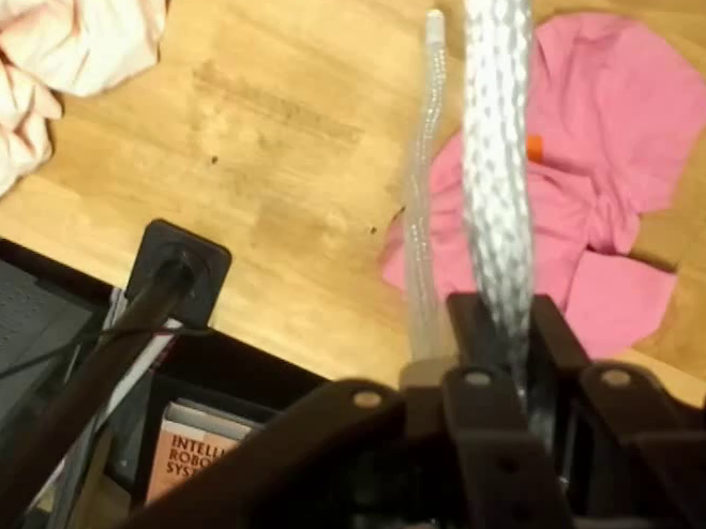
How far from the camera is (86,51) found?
1.914ft

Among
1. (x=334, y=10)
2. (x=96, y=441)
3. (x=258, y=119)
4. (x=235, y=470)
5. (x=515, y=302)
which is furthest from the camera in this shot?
(x=96, y=441)

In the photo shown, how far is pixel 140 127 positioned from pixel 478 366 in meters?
0.550

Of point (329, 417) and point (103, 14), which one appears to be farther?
point (103, 14)

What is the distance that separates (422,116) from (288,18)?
12.2 centimetres

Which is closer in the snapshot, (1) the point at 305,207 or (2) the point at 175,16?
(2) the point at 175,16

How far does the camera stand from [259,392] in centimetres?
124.1

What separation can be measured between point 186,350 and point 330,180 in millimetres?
731

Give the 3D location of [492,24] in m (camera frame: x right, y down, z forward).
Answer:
(0.028, -0.048, 0.155)

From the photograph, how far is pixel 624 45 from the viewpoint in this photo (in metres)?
0.541

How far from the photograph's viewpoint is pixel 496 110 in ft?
0.509

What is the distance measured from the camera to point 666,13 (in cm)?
53.3

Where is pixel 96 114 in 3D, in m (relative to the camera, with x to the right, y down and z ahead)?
(-0.206, -0.122, 0.631)

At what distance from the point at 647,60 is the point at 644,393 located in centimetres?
47.6

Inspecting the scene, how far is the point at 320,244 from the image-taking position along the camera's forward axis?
2.140 ft

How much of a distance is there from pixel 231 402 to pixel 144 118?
68.1 centimetres

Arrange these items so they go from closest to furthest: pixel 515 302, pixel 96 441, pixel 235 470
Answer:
pixel 235 470 < pixel 515 302 < pixel 96 441

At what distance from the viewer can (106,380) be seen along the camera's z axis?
524mm

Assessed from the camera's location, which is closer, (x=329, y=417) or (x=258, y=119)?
(x=329, y=417)

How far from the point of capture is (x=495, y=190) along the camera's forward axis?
0.156m

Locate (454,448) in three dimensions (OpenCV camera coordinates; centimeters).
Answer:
(1.3, 2.4, 10.2)

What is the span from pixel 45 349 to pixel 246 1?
1.063 meters

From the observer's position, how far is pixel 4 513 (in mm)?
413
